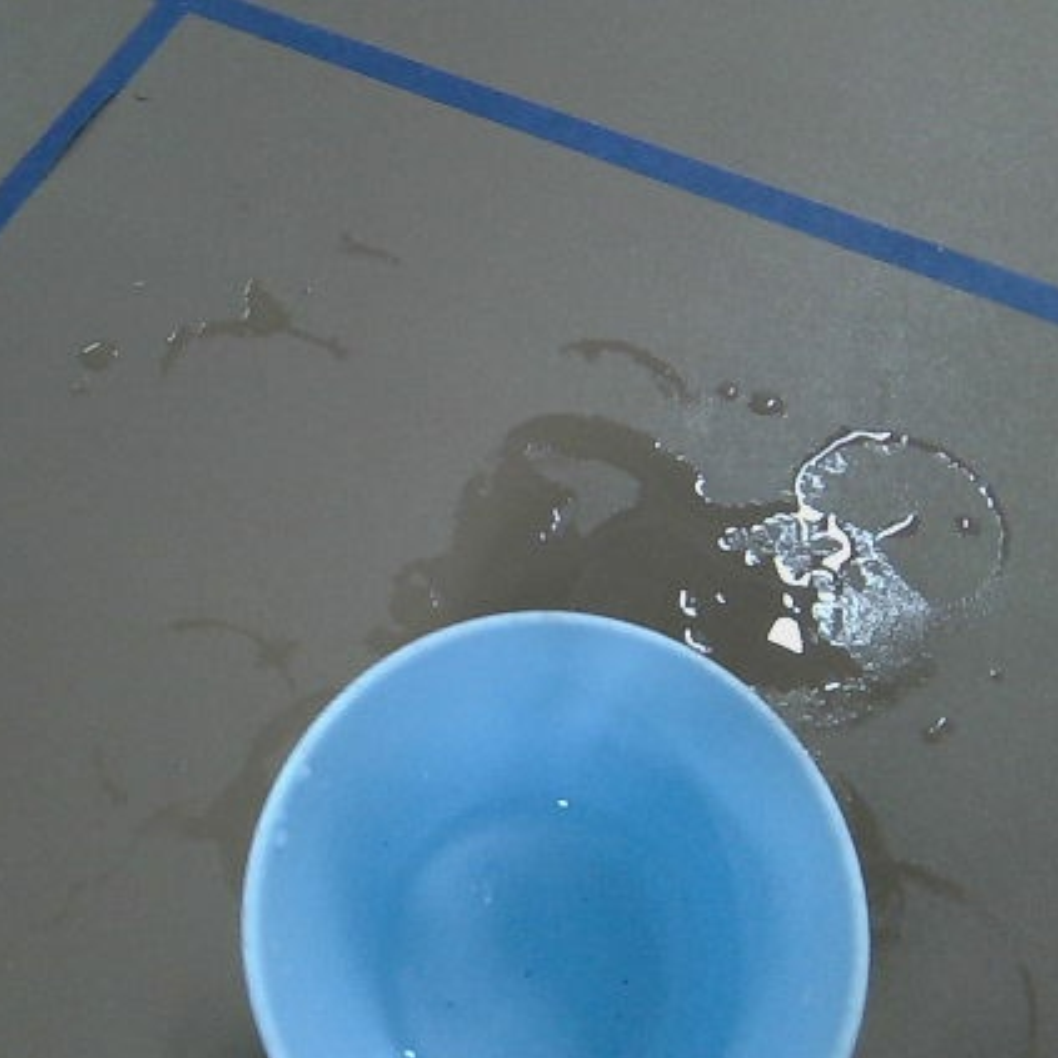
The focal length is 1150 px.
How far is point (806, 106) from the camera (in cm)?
29.7
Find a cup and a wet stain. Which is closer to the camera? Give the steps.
Cup: at (559, 904), depth ≈ 21.2 cm
Wet stain: at (263, 316), depth ≈ 28.1 cm
Depths: 21.2 < 28.1
Closer to the camera: cup
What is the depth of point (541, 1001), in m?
0.21
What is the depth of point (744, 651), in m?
0.24
